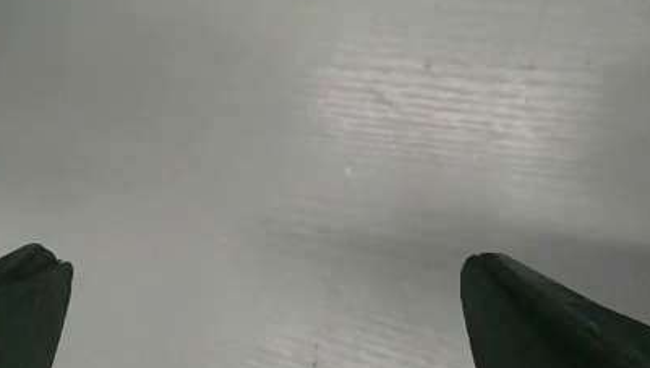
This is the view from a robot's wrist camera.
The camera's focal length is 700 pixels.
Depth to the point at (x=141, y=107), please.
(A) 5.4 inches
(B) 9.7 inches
B
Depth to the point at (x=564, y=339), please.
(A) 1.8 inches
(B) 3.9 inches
B
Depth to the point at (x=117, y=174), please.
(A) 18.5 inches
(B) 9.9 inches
B
